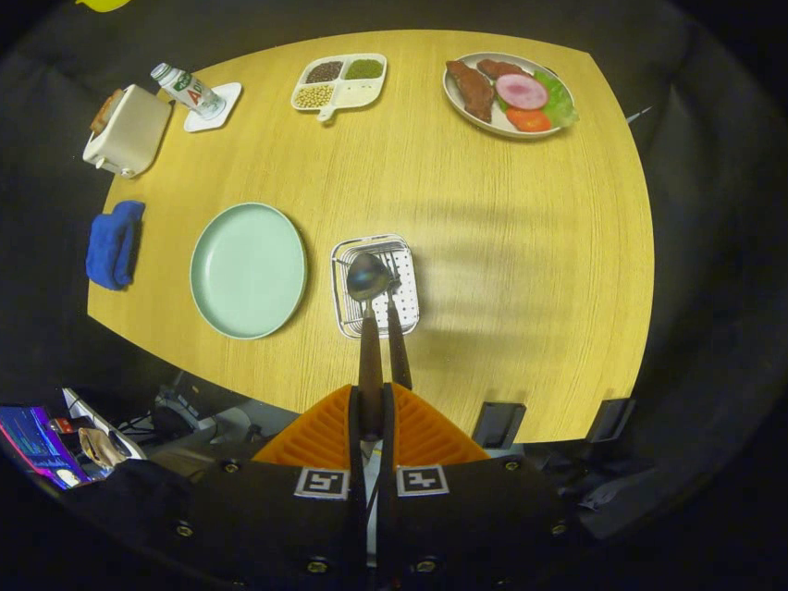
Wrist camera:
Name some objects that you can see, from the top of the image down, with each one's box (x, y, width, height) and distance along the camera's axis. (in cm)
1. plate of food: [442, 52, 136, 87], 33.9 cm
2. white divided tray: [290, 53, 98, 70], 42.0 cm
3. plate of food: [290, 53, 98, 71], 43.0 cm
4. bottle: [151, 63, 75, 56], 37.5 cm
5. blue towel: [86, 201, 59, 89], 44.9 cm
6. light green plate: [191, 203, 115, 136], 42.3 cm

